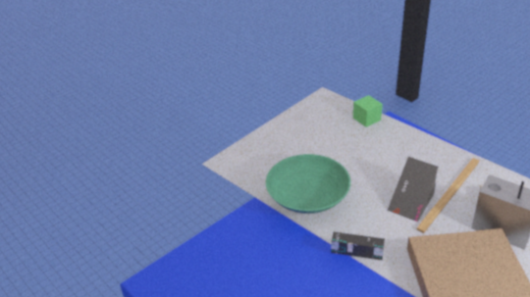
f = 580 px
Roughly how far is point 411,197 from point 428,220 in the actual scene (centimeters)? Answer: 4.4 cm
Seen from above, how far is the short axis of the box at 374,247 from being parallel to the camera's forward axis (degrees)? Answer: 14 degrees
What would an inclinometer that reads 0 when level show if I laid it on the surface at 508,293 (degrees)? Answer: 0 degrees
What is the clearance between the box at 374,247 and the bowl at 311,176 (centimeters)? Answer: 4.1 cm
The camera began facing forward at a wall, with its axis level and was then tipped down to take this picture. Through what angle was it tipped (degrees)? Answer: 38 degrees
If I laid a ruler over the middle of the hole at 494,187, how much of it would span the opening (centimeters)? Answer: 1.9 cm
